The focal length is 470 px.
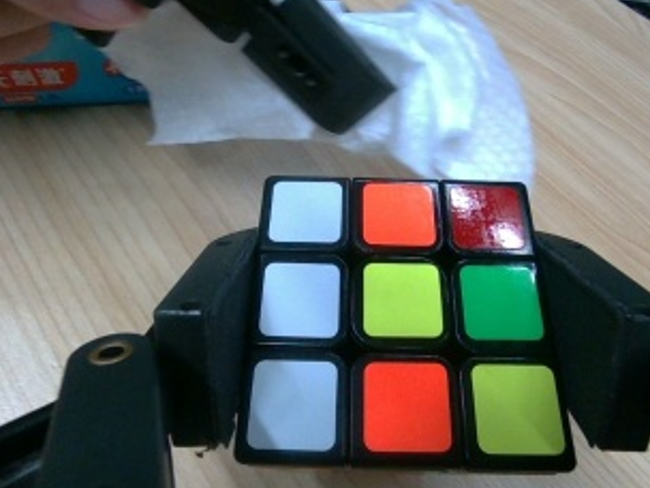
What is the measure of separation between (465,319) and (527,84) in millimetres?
232

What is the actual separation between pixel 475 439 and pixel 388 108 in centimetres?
9.5

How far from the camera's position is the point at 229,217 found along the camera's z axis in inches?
7.63

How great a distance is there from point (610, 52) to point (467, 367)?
0.312 m

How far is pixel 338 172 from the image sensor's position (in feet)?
0.702

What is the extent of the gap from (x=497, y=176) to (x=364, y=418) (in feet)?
0.273

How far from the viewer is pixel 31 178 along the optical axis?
19.3cm

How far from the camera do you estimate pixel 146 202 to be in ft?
0.633

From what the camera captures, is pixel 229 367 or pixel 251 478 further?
pixel 251 478

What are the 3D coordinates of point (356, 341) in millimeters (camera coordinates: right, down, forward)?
(6, 18, 84)

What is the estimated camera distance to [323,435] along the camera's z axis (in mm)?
77

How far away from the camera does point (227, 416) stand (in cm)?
7.7

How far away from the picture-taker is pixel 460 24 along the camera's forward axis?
0.130 metres

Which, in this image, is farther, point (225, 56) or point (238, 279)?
point (225, 56)

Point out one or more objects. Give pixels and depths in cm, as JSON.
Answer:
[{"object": "puzzle cube", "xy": [405, 315], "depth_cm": 8.5}]

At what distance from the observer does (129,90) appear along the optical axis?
0.206 metres

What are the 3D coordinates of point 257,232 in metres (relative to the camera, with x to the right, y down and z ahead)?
(-0.014, -0.002, 0.097)

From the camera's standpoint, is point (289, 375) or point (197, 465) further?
point (197, 465)
